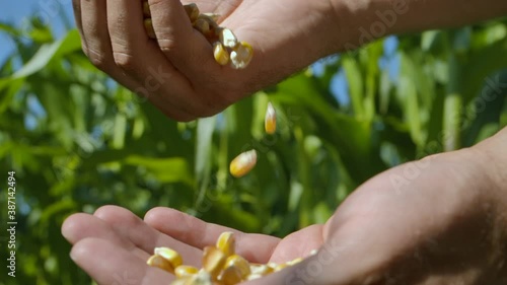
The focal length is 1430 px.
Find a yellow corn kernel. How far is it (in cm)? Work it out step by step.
Pixel: (213, 261)
Edge pixels: (211, 246), (215, 278)
Span in pixels = √((215 − 211)² + (278 − 246)²) = 32 px
Physical span ≈ 1.0 cm
Depth = focal length × physical span / span in pixels = 1430 × 1.0 / 32 = 44.7 cm
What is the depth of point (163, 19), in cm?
52.3
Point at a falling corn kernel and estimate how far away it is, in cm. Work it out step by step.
Pixel: (270, 120)
Edge pixels: (270, 102), (270, 134)
Span in pixels = 134 − 102 = 32 px
Physical span ≈ 1.3 cm
Depth = focal length × physical span / span in pixels = 1430 × 1.3 / 32 = 58.1 cm
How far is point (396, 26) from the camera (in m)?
0.58
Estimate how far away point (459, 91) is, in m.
0.73
